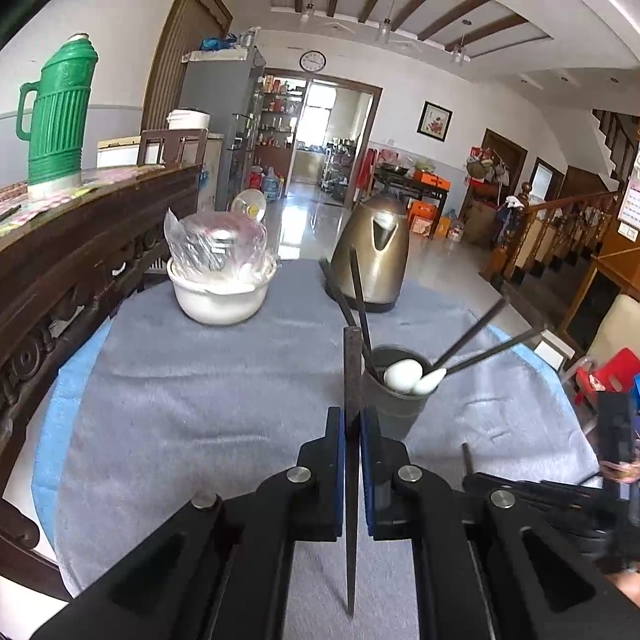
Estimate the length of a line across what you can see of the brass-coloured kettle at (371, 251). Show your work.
Actual size ≈ 13.7 cm
Edges: (336, 243), (406, 260)
Size in the image = √((406 - 336)² + (260 - 243)²) = 72 px
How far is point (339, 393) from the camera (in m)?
0.394
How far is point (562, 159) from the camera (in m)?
3.904
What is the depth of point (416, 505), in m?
0.068
